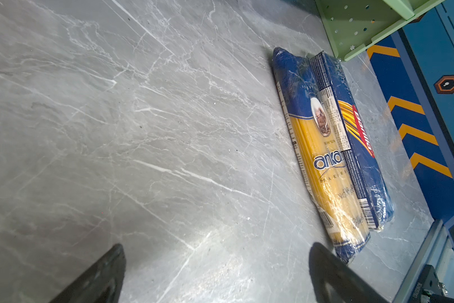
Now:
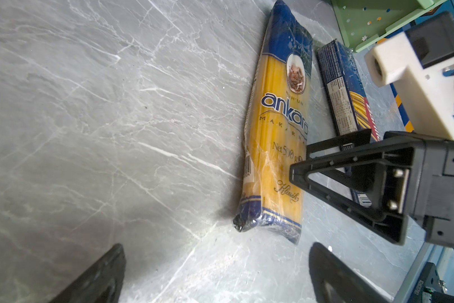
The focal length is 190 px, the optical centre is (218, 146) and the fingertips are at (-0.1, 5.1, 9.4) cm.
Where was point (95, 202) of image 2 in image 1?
[94, 218]
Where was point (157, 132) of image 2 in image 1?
[151, 149]
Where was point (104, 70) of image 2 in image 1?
[101, 95]
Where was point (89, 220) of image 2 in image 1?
[89, 235]
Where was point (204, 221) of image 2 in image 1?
[197, 232]
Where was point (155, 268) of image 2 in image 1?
[151, 279]
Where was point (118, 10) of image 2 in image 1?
[114, 38]
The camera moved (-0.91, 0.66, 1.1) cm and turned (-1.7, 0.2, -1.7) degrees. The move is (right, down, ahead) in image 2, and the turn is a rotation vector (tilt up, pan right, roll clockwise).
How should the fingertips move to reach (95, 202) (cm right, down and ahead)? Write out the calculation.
Match in image 1: (94, 218)
Lens distortion: small
Without the rotation = (94, 218) rotated by (1.7, -0.2, 1.7) degrees = (92, 208)
Parallax in y = 208 − 202 = 6 px, too small to triangulate
Estimated depth ≈ 12.5 cm
Right of the camera ≈ -8.1 cm
Down from the camera ≈ 3.5 cm
Offset = (right, down, depth) − fingertips = (-8.1, 3.5, 12.5) − (-0.1, 5.1, 9.4) = (-8.0, -1.6, 3.1) cm
Would closing now pinch that exact spot? no
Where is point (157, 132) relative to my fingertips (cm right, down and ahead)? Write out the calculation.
Match in image 1: (151, 149)
Lens distortion: small
Without the rotation = (151, 149) rotated by (1.7, -0.2, 1.7) degrees = (150, 141)
Parallax in y = 141 − 132 = 9 px, too small to triangulate
Estimated depth ≈ 15.5 cm
Right of the camera = (x − centre x) × depth ÷ focal length = (157 − 218) × 15.5 ÷ 190 = -5.0 cm
Down from the camera = (y − centre y) × depth ÷ focal length = (132 − 146) × 15.5 ÷ 190 = -1.1 cm
Offset = (right, down, depth) − fingertips = (-5.0, -1.1, 15.5) − (-0.1, 5.1, 9.4) = (-4.9, -6.2, 6.1) cm
Would closing now pinch that exact spot? no
